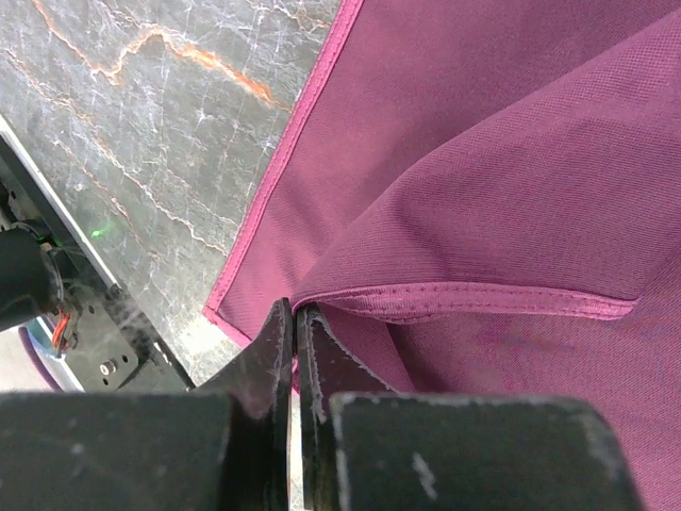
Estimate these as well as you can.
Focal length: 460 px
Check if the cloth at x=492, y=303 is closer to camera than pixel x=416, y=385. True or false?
true
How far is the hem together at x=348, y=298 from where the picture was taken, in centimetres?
Depth: 13.4 centimetres.
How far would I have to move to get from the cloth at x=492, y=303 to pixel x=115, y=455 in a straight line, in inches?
Roughly 5.0 inches in a straight line.
